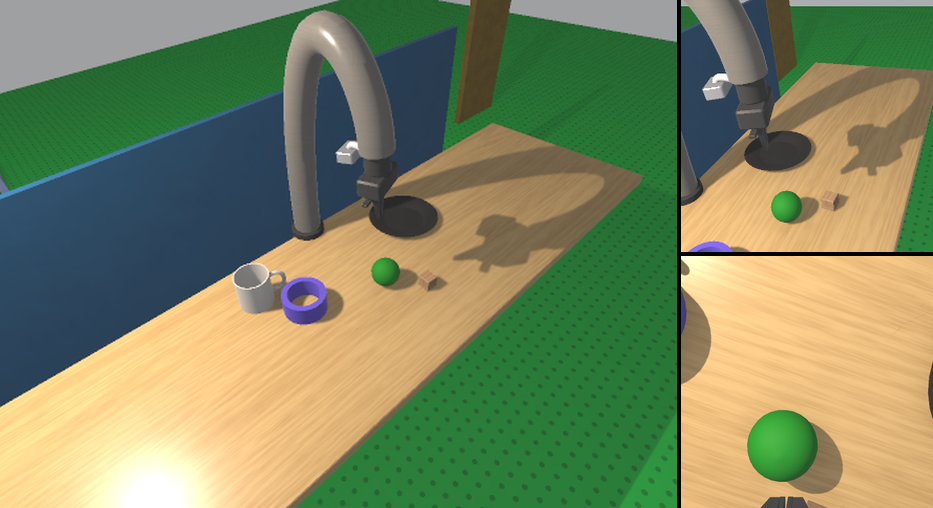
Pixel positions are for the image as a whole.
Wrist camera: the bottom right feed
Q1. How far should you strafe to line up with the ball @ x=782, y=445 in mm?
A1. 13 millimeters to the left.

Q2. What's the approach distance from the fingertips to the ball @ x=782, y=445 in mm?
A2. 115 millimeters.

